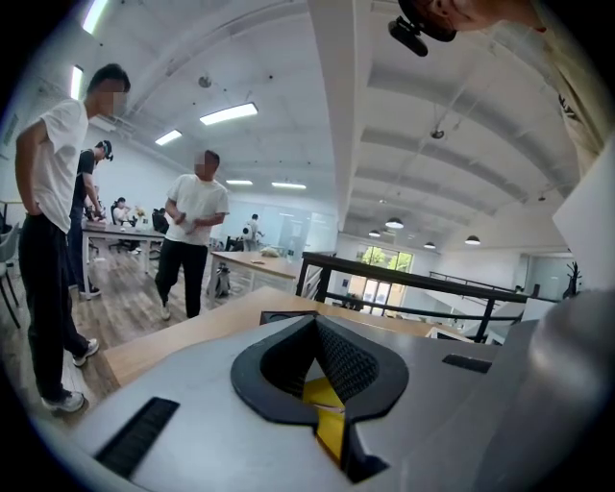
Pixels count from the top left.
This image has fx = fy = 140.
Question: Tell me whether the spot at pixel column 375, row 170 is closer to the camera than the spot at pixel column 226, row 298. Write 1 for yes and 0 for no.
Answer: 0

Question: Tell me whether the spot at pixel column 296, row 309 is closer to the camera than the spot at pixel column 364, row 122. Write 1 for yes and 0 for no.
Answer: 1

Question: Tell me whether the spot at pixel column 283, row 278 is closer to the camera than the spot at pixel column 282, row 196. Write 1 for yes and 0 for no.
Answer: 1

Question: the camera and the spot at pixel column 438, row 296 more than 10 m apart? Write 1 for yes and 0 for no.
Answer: 0

